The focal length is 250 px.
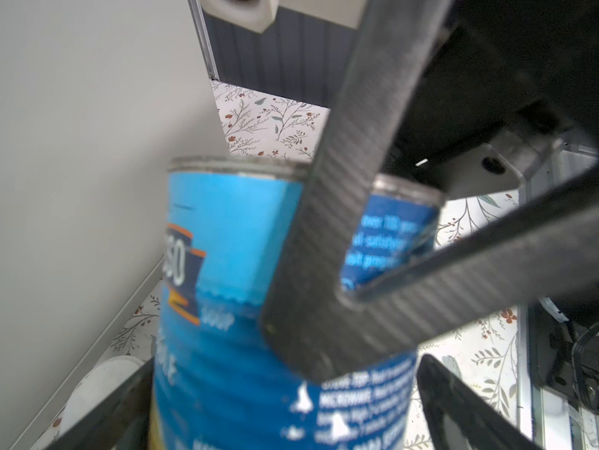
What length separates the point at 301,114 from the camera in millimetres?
521

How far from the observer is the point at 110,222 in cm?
23.6

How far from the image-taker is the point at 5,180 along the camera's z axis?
0.521 feet

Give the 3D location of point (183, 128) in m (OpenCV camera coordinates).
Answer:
(-0.134, -0.103, 0.285)

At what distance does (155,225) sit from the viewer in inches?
11.42

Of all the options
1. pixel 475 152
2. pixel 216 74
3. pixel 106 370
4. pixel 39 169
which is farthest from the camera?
pixel 216 74

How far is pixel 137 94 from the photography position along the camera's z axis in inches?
8.84

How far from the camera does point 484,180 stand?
0.316ft

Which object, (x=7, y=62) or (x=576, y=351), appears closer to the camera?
(x=7, y=62)

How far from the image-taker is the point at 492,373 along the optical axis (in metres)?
0.258

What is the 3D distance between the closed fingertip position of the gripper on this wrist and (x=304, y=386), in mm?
52

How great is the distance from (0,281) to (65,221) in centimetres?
5.3

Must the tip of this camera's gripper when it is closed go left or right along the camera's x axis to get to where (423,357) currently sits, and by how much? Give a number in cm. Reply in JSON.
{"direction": "right", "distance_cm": 4.9}

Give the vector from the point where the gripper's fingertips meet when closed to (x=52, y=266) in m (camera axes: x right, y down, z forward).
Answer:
(-0.199, -0.019, 0.106)

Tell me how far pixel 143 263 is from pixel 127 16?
22.3 centimetres

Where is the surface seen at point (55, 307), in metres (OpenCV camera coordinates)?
(-0.213, 0.067, 0.212)

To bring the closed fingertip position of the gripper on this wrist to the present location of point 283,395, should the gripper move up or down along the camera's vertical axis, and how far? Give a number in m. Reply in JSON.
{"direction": "up", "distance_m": 0.021}

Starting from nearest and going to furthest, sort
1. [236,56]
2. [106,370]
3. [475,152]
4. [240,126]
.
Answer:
1. [475,152]
2. [106,370]
3. [240,126]
4. [236,56]

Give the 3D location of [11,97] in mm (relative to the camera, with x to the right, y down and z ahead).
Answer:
(-180, -75, 151)

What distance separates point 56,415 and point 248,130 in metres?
0.458

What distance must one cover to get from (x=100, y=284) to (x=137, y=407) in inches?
8.98

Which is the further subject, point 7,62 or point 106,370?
point 106,370

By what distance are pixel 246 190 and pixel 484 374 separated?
32.1 centimetres

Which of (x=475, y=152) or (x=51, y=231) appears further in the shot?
(x=51, y=231)

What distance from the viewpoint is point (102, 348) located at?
269mm

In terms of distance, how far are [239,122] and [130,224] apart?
1.064 feet

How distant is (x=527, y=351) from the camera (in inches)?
10.61
